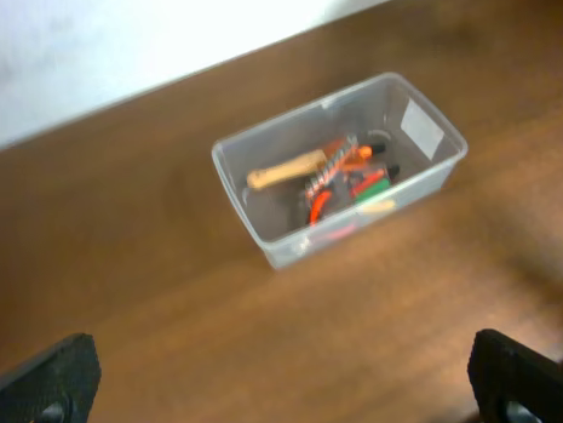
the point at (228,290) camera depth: 55 centimeters
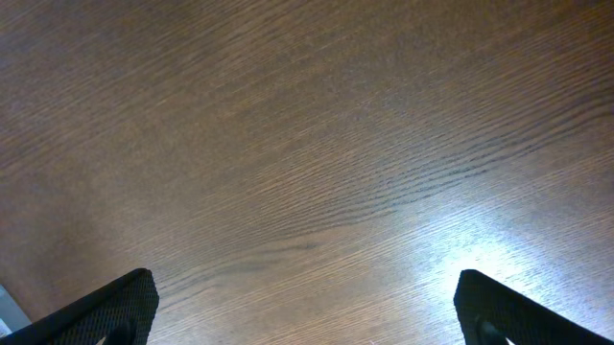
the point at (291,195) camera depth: 27 centimeters
